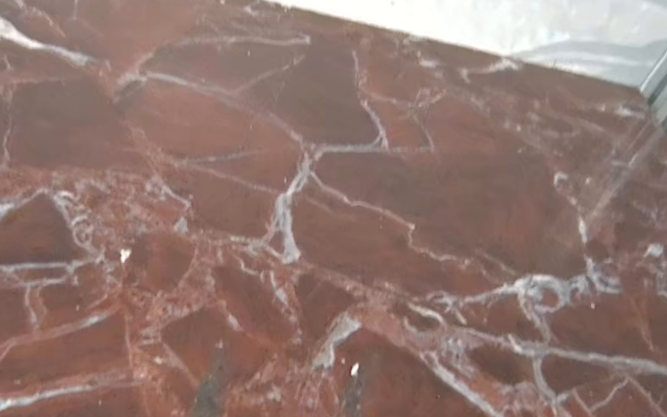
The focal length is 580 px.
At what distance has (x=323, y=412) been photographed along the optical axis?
0.204m

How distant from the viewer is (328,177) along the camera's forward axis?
30.2 centimetres

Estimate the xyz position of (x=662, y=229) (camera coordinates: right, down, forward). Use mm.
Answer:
(188, 15, 358)

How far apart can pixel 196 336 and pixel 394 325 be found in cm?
8.4

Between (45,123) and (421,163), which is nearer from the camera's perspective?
(45,123)

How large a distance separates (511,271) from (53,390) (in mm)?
214

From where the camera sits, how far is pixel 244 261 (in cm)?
24.5

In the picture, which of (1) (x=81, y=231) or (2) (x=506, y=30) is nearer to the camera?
(1) (x=81, y=231)

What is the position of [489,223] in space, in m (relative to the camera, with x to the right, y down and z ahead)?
(0.080, 0.010, 0.314)

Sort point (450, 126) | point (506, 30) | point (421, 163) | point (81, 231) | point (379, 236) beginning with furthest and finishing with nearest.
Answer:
point (506, 30), point (450, 126), point (421, 163), point (379, 236), point (81, 231)

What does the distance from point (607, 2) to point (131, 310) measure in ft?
1.399

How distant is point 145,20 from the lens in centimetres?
35.9

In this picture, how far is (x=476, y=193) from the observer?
330 mm

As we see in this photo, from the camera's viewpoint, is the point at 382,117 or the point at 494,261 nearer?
the point at 494,261

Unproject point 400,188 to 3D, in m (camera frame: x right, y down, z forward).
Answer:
(0.033, -0.007, 0.314)

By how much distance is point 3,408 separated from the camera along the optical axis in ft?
0.559

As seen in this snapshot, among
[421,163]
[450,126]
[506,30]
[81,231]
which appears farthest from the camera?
[506,30]

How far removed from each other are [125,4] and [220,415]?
0.266m

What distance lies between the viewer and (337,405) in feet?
0.683

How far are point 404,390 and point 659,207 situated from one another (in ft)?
0.768

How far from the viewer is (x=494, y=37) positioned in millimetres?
491

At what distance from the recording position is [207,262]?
0.786 feet

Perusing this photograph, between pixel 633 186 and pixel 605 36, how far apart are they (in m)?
0.162
